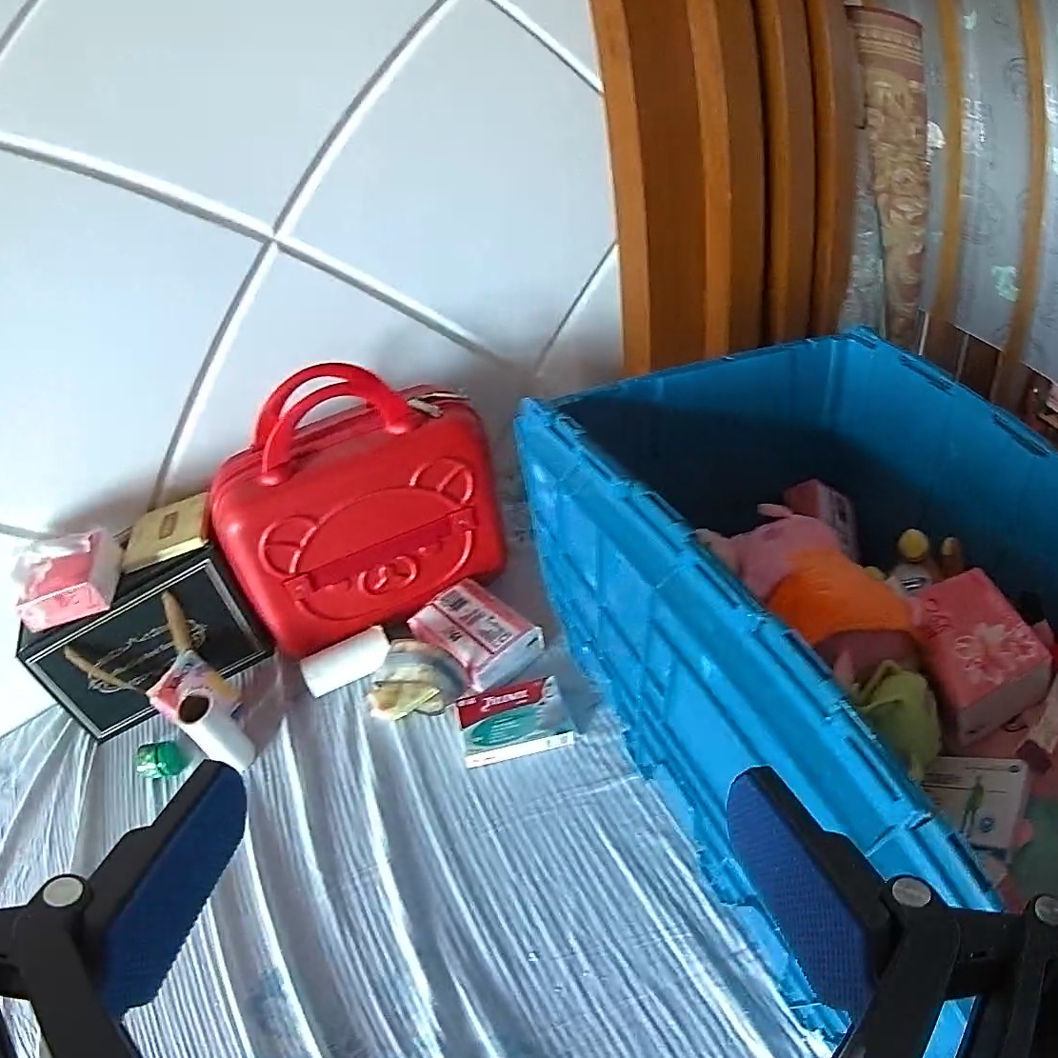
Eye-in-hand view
If the camera had to face away from the pink tissue pack at (69, 578), which way would it rotate, left or right? right
If the centre marker had to be moved to sit on the black box at (139, 646), should the marker go left or right? left
